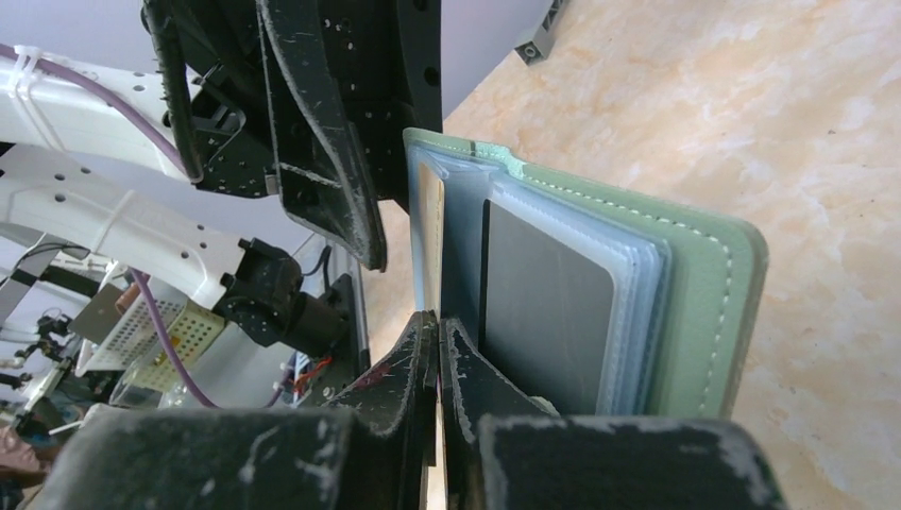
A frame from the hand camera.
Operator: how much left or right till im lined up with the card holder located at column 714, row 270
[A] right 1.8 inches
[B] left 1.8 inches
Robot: [A]
